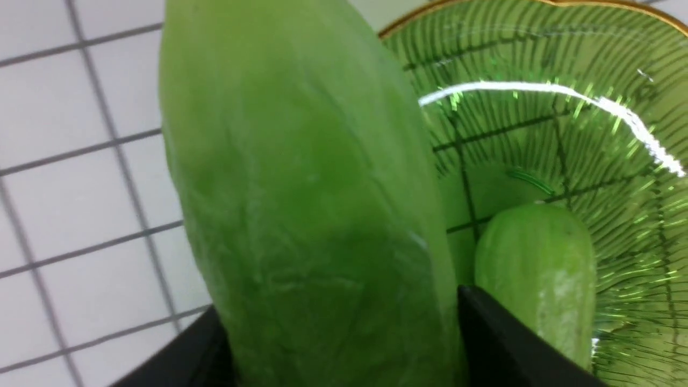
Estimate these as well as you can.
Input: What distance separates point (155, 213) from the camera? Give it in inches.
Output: 8.3 in
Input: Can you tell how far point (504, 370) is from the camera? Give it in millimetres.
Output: 83 mm
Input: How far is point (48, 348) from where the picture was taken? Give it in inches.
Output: 8.4 in
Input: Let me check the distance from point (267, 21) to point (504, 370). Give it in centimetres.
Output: 6.9 cm
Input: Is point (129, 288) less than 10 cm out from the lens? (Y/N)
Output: N
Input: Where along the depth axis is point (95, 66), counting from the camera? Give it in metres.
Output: 0.199 m
